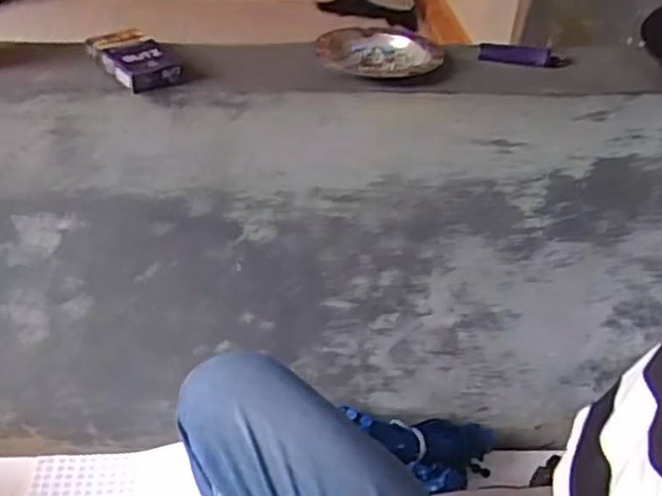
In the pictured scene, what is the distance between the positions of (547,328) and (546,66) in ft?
0.996

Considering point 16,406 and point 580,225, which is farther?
point 16,406

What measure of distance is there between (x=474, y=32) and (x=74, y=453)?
1839mm

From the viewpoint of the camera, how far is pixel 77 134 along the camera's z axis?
59.5 cm

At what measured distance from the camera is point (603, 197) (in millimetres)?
690

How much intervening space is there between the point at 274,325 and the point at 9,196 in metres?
0.311

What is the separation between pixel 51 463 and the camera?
0.853m

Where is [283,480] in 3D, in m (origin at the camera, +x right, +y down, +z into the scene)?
(-0.037, 0.178, 0.514)

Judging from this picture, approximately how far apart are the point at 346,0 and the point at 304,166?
149.6 centimetres

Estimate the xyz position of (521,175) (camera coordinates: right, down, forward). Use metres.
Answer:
(0.184, -0.070, 0.668)

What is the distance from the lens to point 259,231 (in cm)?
67.9

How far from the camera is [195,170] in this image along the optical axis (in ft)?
2.065

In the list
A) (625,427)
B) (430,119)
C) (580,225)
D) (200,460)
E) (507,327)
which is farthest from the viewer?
(507,327)

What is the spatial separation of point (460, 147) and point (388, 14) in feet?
4.727

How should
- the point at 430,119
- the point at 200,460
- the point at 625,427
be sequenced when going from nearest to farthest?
the point at 625,427 < the point at 200,460 < the point at 430,119

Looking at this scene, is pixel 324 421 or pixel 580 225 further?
pixel 580 225

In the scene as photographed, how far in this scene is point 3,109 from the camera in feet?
1.897

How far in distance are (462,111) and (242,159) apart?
20.4cm

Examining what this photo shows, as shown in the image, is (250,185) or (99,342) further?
(99,342)

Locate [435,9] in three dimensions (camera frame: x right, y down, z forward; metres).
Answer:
(0.313, -0.722, 2.080)

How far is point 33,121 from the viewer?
1.920 ft

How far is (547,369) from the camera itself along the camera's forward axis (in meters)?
0.836

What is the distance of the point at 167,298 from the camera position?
719mm
